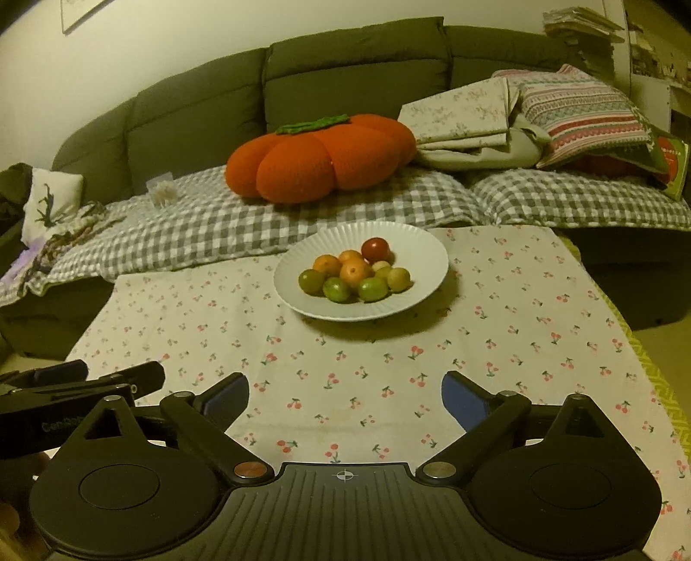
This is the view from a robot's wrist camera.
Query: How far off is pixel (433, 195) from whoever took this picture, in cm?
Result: 50.6 centimetres.
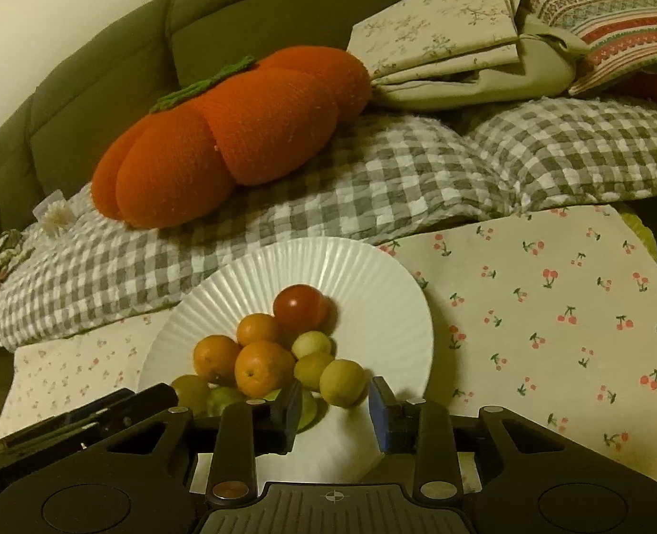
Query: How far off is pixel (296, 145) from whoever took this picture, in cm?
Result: 30.5 centimetres.
